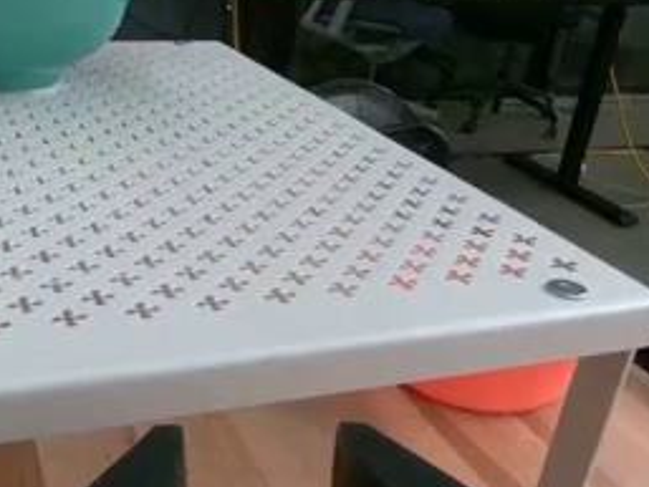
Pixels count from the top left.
The depth of pixel column 258, row 129 is three hundred nine millimetres.
The estimated depth of pixel column 417, row 238 from the camera is two hundred twenty-eight millimetres.
From the viewpoint of this photo, pixel column 473, row 357 is one hundred eighty-six millimetres away.
Weighing pixel column 339, row 470 against pixel column 640, row 410 for camera distance, the nearer is pixel column 339, row 470.
Pixel column 430, row 352 is at a depth of one hundred eighty millimetres.
